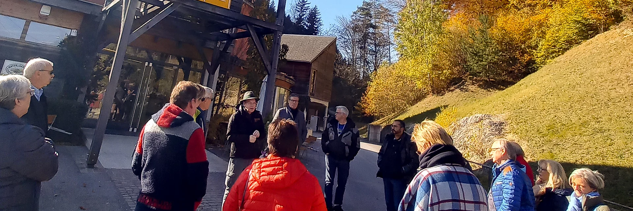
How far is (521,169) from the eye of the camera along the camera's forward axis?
2865 millimetres

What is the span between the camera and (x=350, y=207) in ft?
18.4

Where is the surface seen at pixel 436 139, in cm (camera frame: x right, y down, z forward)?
(81, 23, 231)

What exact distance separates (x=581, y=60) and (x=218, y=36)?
1528 cm

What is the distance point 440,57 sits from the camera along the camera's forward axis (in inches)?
928

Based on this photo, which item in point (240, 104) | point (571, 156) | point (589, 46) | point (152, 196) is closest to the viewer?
point (152, 196)

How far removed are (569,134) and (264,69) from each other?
9630 millimetres

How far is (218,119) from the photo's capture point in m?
9.66

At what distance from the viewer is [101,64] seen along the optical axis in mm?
9070

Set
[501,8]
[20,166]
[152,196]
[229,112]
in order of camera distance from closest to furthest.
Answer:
1. [20,166]
2. [152,196]
3. [229,112]
4. [501,8]

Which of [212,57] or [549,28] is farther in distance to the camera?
[549,28]

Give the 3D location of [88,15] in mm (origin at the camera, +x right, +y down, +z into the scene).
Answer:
(-5679, -2254, 8578)

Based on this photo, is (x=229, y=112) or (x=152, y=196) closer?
(x=152, y=196)

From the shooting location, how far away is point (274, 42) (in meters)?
7.65

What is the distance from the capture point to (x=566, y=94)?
12766 millimetres

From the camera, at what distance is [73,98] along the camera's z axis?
27.2 ft

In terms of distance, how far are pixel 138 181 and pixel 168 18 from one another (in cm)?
489

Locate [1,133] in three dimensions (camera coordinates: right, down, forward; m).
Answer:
(-1.68, 0.15, 1.83)

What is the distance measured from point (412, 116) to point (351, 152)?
17.8 metres

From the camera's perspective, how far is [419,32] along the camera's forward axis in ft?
79.7

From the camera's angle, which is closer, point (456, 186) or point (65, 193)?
point (456, 186)

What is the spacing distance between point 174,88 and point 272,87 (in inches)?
203

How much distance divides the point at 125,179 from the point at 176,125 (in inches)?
152
